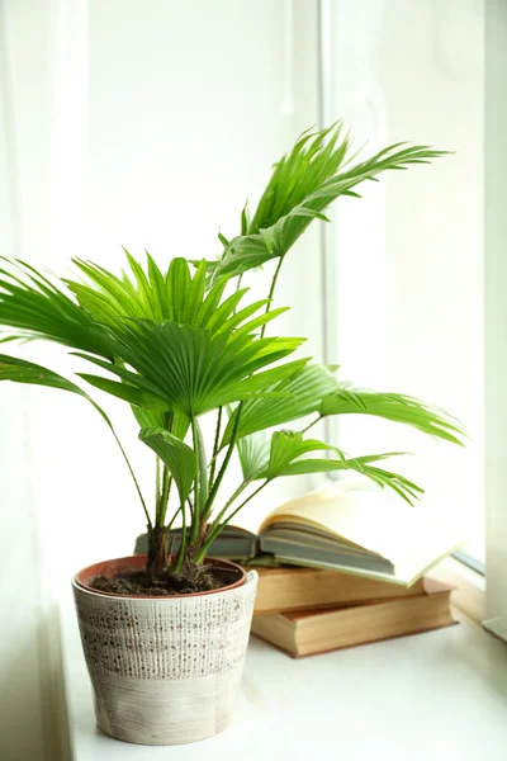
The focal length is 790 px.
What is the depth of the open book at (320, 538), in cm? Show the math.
Endpoints: (221, 532), (438, 563)
Actual size ≈ 26.7 cm
Size in pixels = √((438 - 221)² + (563 - 532)²) = 219 px
Distance = focal length × actual size / size in pixels = 790 × 26.7 / 219 = 96.3 cm
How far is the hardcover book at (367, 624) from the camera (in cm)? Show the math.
Endpoints: (251, 633), (450, 596)
Actual size ≈ 24.6 cm
Size in pixels = √((450 - 251)² + (633 - 596)²) = 202 px
Distance = focal length × actual size / size in pixels = 790 × 24.6 / 202 = 96.2 cm
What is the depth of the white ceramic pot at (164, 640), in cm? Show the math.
Endpoints: (142, 556), (142, 745)
Actual size ≈ 16.3 cm
Size in pixels = 745 - 556 = 189 px
Distance = focal length × actual size / size in pixels = 790 × 16.3 / 189 = 68.1 cm
